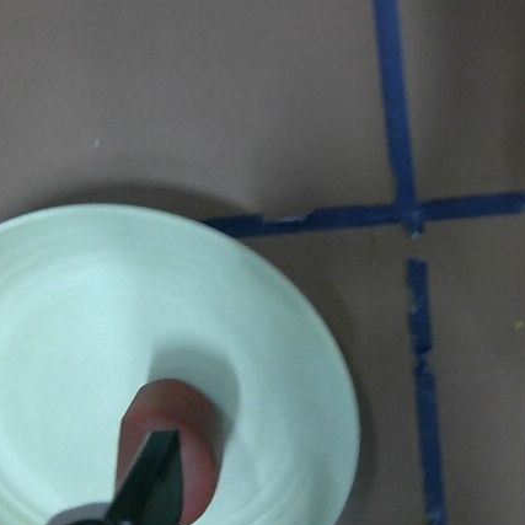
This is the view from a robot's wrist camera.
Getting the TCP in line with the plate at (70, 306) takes 12cm left and 2cm up.
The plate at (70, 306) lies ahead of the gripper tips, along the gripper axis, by 9cm.
